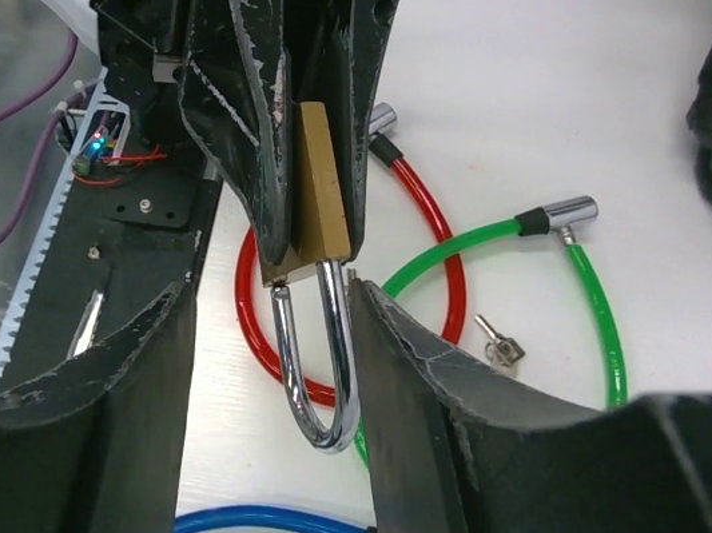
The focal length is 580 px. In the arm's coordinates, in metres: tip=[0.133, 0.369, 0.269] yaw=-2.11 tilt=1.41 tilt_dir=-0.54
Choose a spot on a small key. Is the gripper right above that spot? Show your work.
Small key: pixel (505, 351)
Going straight down, the gripper lands at: (273, 449)
Gap right in the image ≈ 0.162 m
Gap up in the image ≈ 0.063 m
Image right, in the arm's axes = (cos(yaw), sin(yaw)) = (cos(-2.11), sin(-2.11)) = (-0.513, -0.858)
Image up, in the arm's axes = (-sin(yaw), cos(yaw)) = (0.858, -0.513)
Move = gap right * image right + gap up * image up = 0.162 * (-0.513, -0.858) + 0.063 * (0.858, -0.513) = (-0.029, -0.171) m
Goal = tip + move = (0.133, 0.369) + (-0.029, -0.171) = (0.104, 0.198) m
Distance to move = sqrt((-0.029)^2 + (-0.171)^2) = 0.173 m
Lined up (within 0.02 m)? 0.173 >= 0.02, so no
